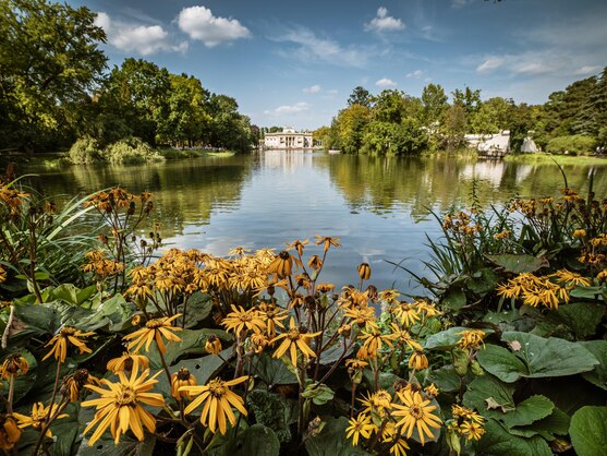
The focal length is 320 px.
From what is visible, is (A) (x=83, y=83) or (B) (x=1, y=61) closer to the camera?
(B) (x=1, y=61)

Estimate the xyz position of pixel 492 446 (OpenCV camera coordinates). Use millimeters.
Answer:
(705, 820, 1218)

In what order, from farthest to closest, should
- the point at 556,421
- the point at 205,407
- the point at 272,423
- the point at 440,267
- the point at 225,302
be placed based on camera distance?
the point at 440,267 → the point at 225,302 → the point at 556,421 → the point at 272,423 → the point at 205,407

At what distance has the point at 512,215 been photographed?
8.94 metres

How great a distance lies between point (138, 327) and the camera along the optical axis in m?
1.63

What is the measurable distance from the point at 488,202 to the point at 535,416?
12.7 metres

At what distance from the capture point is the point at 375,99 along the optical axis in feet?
197

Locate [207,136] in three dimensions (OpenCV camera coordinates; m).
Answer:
(-18.30, -17.27, 59.11)

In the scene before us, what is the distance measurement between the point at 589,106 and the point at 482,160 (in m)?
13.6

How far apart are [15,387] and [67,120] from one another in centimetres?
3021

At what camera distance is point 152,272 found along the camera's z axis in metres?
1.70

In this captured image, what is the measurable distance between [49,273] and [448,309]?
10.9 ft

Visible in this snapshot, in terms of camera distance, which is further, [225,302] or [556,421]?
[225,302]

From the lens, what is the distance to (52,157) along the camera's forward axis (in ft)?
92.1

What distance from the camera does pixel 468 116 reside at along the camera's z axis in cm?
5526

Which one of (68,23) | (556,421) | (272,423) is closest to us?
(272,423)

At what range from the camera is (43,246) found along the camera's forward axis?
2.72 m

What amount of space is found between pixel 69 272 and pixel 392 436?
3.20m

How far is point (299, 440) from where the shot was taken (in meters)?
1.13

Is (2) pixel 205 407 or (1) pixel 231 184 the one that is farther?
(1) pixel 231 184

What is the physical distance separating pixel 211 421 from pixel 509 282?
2057mm

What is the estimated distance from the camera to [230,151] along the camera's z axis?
62.9 meters

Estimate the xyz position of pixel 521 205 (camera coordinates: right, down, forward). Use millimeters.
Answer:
(2030, -209, 3046)
